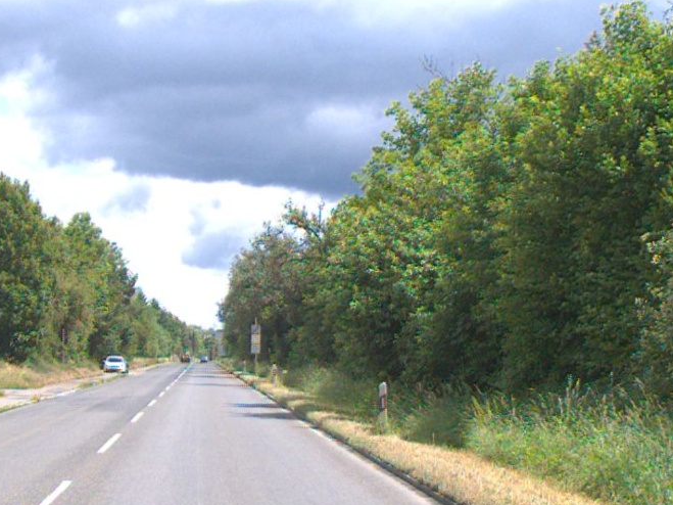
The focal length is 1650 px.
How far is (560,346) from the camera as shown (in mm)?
33698

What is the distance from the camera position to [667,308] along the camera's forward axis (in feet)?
84.8

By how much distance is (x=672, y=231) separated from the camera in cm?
2497

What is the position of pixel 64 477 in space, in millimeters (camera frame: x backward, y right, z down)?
(-20616, -3434, 2719)

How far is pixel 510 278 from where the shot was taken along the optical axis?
34.8 meters

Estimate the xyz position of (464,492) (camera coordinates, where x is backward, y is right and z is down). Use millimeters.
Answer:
(-17188, 1332, 2382)

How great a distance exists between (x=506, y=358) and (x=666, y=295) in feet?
44.9

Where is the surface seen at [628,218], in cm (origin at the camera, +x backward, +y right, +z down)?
(-2912, 507, -56)

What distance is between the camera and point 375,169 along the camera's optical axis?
174 feet

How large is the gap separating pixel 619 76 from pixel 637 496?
14.8 metres

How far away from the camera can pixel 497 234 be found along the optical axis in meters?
36.1

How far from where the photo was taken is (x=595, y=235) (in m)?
29.7

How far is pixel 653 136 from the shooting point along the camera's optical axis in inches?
1099

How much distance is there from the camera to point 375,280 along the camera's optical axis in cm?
4296

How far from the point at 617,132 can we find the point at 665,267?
4218 mm
